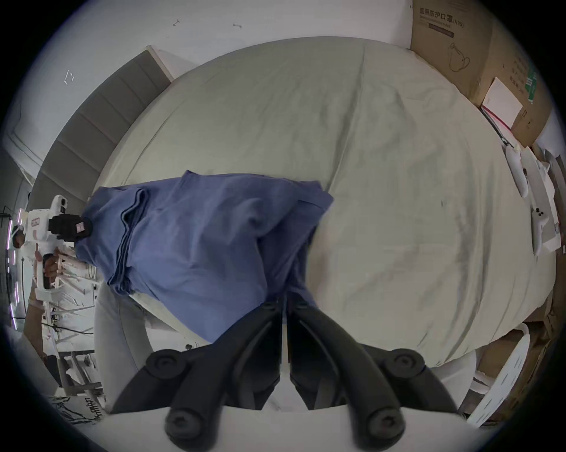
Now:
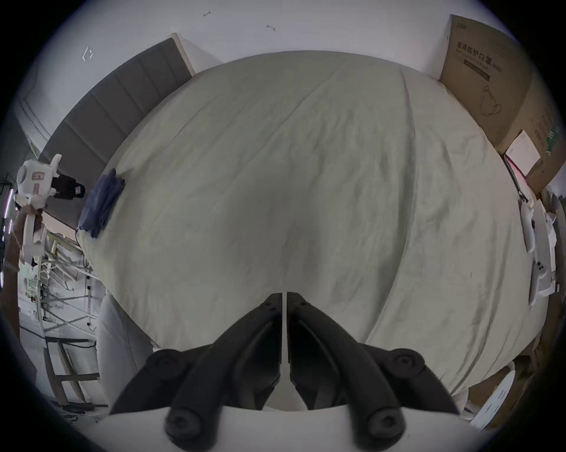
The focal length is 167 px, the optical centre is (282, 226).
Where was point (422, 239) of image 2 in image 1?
[365, 166]
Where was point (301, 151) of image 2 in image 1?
[249, 120]
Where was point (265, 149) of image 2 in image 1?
[222, 126]
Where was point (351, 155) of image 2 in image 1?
[292, 113]
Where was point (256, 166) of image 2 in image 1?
[214, 140]
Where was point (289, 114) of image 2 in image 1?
[244, 96]
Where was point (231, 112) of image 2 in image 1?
[199, 105]
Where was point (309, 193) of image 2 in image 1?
[252, 148]
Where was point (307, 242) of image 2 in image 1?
[248, 184]
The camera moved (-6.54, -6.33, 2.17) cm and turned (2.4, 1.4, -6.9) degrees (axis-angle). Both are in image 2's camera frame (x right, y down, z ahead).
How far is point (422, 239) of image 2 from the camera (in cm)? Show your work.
Same point in image 1: (365, 166)
Lens distortion: too large to triangulate
Depth ≈ 14.8 cm
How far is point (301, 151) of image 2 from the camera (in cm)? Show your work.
Same point in image 1: (249, 120)
Lens distortion: too large to triangulate
Depth ≈ 21.8 cm
